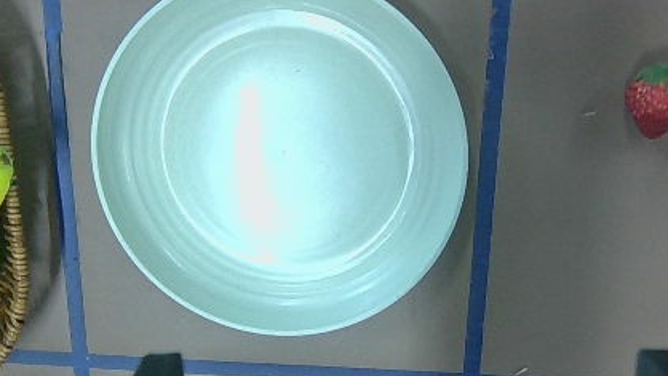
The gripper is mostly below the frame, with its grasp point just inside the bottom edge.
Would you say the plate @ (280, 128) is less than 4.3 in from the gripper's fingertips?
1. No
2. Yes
1
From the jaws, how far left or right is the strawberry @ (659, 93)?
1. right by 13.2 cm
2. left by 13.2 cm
1
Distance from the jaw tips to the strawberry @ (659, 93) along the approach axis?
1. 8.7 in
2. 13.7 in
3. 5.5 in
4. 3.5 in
1
